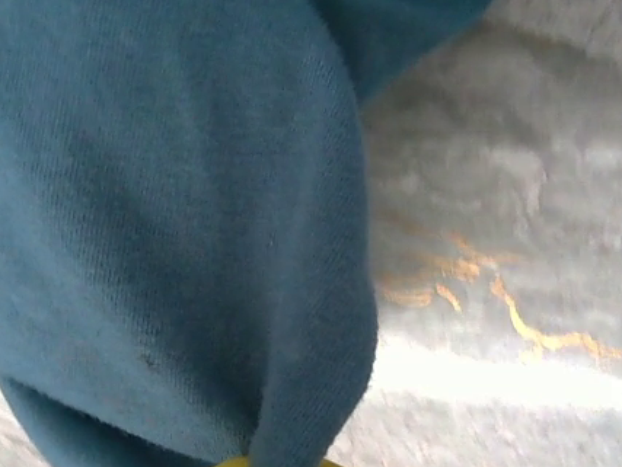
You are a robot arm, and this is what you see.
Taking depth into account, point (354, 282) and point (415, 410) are 10.8 centimetres apart.
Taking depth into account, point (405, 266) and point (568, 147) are 5.2 centimetres apart.
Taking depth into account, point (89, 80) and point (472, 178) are 9.8 centimetres apart.
